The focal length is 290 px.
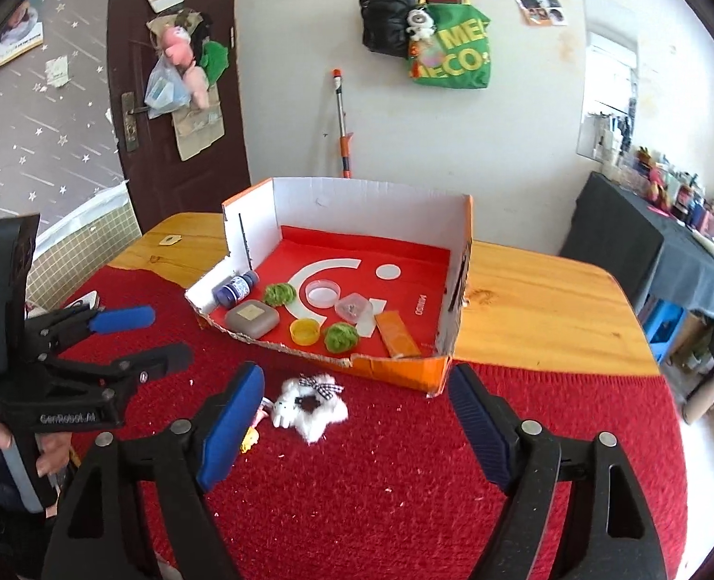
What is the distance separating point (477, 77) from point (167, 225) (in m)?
1.122

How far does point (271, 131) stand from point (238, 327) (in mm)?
1436

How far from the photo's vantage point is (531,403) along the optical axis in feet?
0.737

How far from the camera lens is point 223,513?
0.499ft

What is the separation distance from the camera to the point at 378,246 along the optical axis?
0.409 metres

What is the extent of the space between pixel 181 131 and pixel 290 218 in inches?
40.90

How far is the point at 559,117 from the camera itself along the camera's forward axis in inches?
33.27

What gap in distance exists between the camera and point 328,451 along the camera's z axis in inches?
7.95

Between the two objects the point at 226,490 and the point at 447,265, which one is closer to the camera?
the point at 226,490

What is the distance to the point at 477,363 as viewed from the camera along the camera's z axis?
0.890 feet

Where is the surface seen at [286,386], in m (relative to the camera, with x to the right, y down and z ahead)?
(-0.062, 0.085, 0.240)

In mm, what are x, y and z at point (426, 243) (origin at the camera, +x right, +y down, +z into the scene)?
(95, -63, 388)

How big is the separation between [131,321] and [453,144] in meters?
1.325

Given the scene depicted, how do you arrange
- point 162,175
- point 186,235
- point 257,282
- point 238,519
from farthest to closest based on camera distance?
point 162,175, point 186,235, point 257,282, point 238,519

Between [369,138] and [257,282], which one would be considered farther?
[369,138]

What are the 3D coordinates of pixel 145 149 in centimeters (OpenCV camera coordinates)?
(-85.4, -57.2, 84.4)

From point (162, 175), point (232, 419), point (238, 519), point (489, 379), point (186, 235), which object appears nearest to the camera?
point (232, 419)

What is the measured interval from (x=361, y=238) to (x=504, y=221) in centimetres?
112.4

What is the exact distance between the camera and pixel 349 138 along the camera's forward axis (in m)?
1.266

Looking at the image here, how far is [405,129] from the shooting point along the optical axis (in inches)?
45.71

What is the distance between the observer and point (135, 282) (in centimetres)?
39.0

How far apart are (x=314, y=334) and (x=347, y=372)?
2.26 inches

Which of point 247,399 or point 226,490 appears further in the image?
point 226,490
